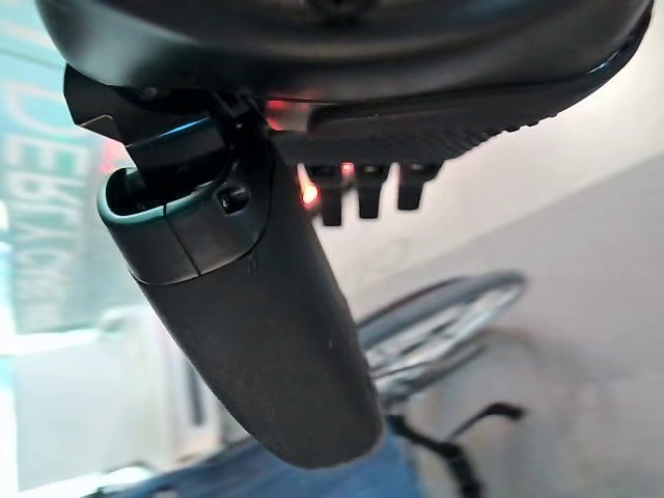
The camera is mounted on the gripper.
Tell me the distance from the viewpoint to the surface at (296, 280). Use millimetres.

The surface at (296, 280) is at a depth of 68 millimetres.

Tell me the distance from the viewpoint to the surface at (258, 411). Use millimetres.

The surface at (258, 411) is at a depth of 78 millimetres.

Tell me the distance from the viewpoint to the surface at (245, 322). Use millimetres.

The surface at (245, 322) is at a depth of 67 millimetres.

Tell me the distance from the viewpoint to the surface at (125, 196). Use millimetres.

The surface at (125, 196) is at a depth of 61 millimetres.

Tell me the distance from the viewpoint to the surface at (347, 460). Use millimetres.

The surface at (347, 460) is at a depth of 93 millimetres.

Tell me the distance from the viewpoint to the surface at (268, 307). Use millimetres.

The surface at (268, 307) is at a depth of 67 millimetres.

